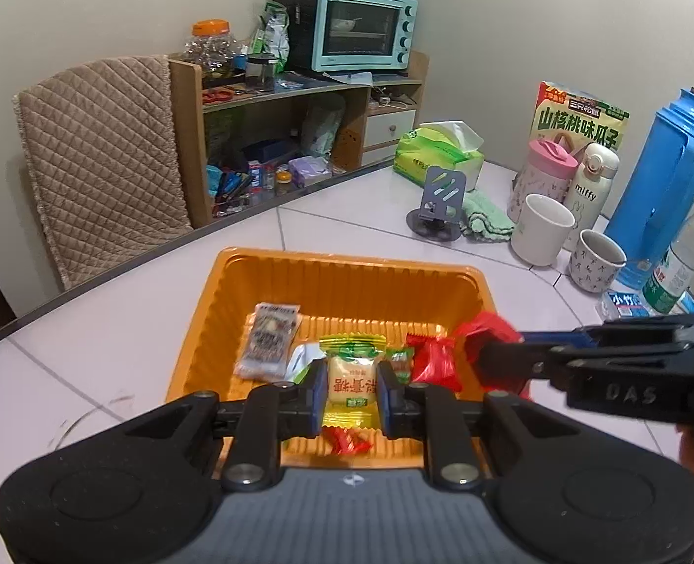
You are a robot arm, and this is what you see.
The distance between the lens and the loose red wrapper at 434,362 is thirty-two centimetres.
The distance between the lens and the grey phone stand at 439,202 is fifty centimetres.
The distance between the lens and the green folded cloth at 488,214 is fifty-five centimetres.
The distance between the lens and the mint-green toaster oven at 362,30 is one hundred four centimetres.
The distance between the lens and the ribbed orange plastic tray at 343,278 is thirty-seven centimetres.
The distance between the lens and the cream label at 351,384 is fifteen centimetres.
